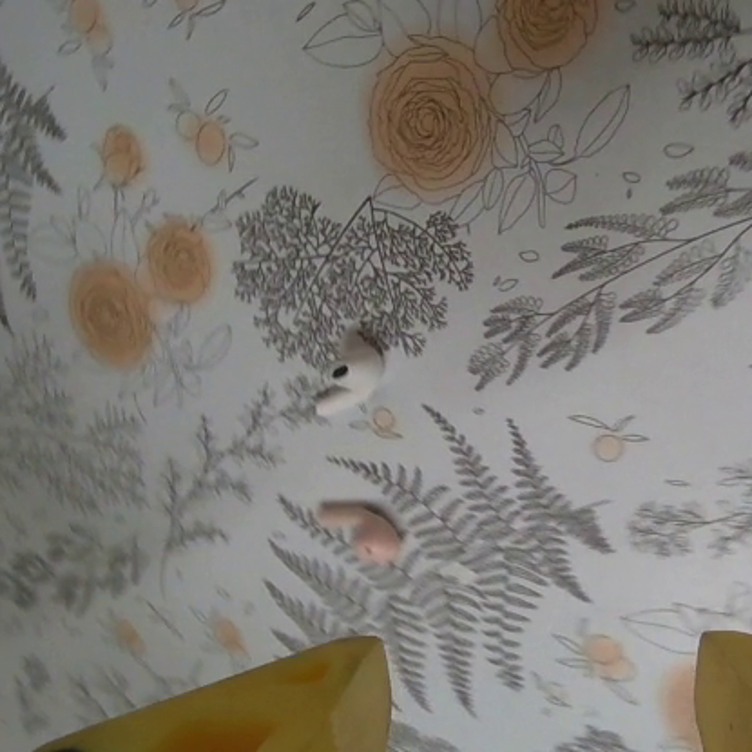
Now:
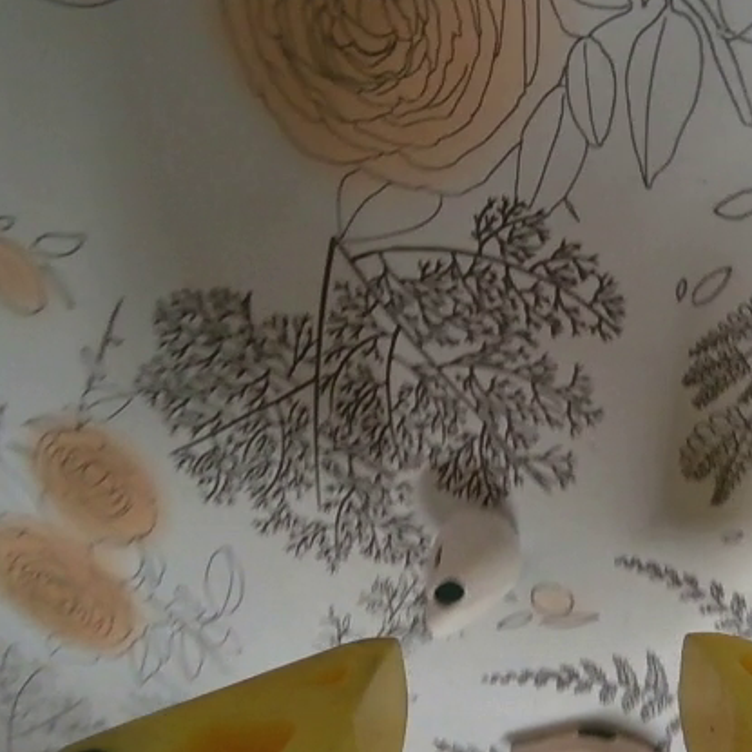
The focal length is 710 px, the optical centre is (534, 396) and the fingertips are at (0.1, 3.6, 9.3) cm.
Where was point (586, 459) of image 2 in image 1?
[430, 344]
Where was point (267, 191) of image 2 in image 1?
[352, 164]
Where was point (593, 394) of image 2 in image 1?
[445, 313]
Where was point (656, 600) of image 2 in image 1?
[433, 436]
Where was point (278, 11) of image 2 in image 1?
[393, 103]
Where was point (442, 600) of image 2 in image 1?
[328, 398]
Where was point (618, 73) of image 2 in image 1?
[504, 187]
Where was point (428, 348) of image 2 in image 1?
[385, 262]
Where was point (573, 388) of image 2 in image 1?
[438, 307]
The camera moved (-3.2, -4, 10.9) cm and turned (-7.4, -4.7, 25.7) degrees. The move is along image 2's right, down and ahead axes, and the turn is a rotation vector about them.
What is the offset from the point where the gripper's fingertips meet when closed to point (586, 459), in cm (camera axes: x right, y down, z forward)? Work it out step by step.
Match in image 1: (430, 344)
Lens distortion: small
With the camera's turn undone = (430, 344) rotated by (7.4, 4.7, -25.7) degrees = (453, 292)
Parallax in y = 292 - 459 = -167 px
Pixels from centre = 292 - 396 = -104 px
Depth = (focal length × move down - pixels from centre × move ahead) / parallax = (710 × (-4) - (-104) × 10.9) / (-167) = (-2840 - (-1133.6)) / (-167) = -1706.4 / (-167) = 10.2 cm
Right of the camera = (x - centre x) × depth / focal length = (586 - 534) × 10.2 / 710 = 0.7 cm
Down from the camera = (y - centre y) × depth / focal length = (459 - 396) × 10.2 / 710 = 0.9 cm
Offset = (right, down, depth) - fingertips = (0.7, 0.9, 10.2) - (0.1, 3.6, 9.3) = (0.6, -2.7, 0.9) cm
Would closing now pinch that exact spot? no
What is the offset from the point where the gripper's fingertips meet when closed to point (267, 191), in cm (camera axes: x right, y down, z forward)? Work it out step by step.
Match in image 1: (352, 164)
Lens distortion: small, but the point shifts too little to triangulate reliably
Depth ≈ 9.4 cm
Right of the camera = (x - centre x) × depth / focal length = (267 - 534) × 9.4 / 710 = -3.5 cm
Down from the camera = (y - centre y) × depth / focal length = (191 - 396) × 9.4 / 710 = -2.7 cm
Offset = (right, down, depth) - fingertips = (-3.5, -2.7, 9.4) - (0.1, 3.6, 9.3) = (-3.6, -6.3, 0.1) cm
Would closing now pinch that exact spot? no
